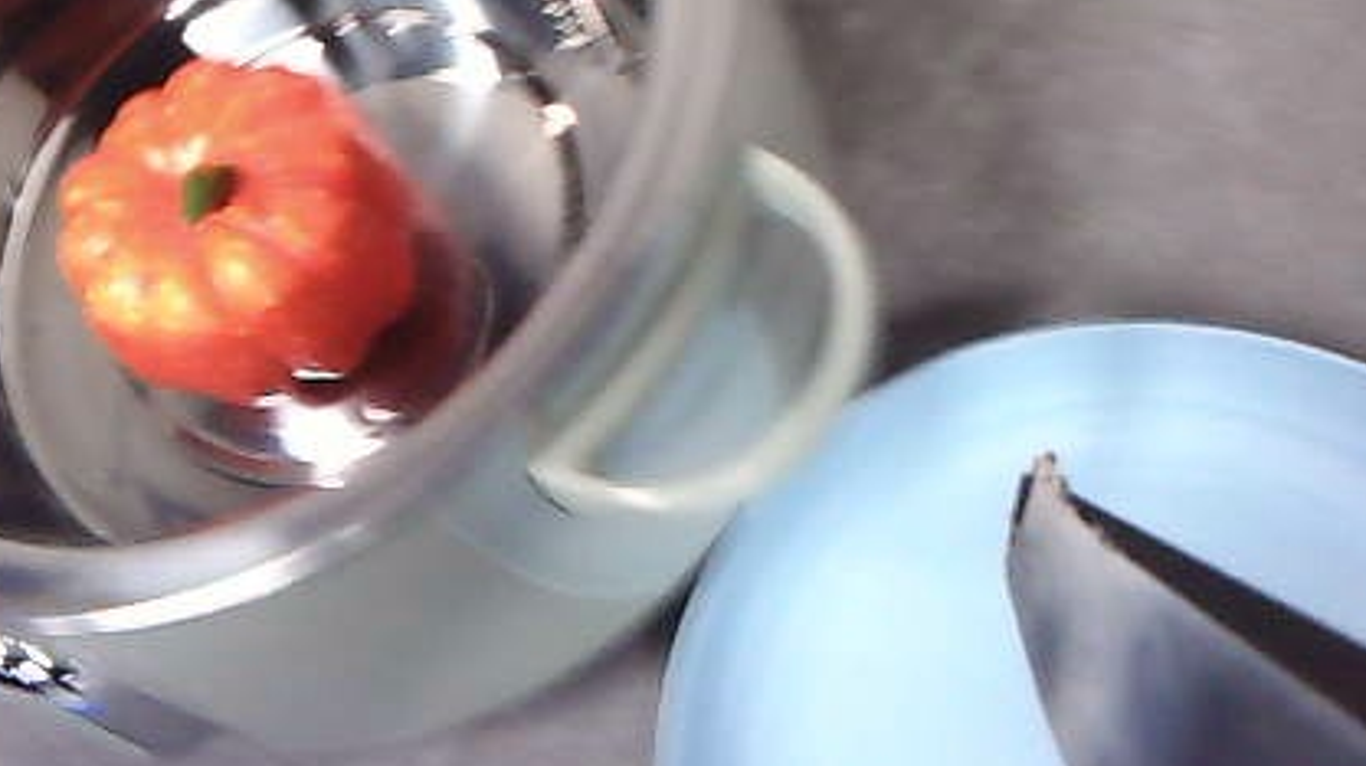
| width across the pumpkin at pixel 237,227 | 2.9 inches |
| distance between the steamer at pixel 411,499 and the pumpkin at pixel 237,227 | 3.9 inches |
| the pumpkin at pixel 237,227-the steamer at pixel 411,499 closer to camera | the steamer |
